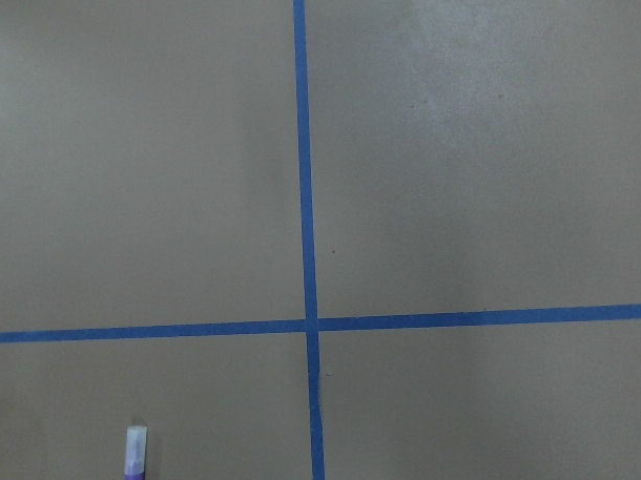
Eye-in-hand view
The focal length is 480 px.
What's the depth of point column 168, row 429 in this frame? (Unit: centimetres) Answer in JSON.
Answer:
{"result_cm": 40.9}
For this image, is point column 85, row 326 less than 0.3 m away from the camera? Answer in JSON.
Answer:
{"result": false}
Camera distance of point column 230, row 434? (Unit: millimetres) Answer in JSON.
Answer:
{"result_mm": 396}
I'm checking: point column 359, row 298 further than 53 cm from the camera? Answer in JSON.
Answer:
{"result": false}
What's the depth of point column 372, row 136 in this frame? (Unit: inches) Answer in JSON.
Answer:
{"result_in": 15.3}
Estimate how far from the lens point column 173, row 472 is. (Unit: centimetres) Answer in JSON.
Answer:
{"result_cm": 40.4}
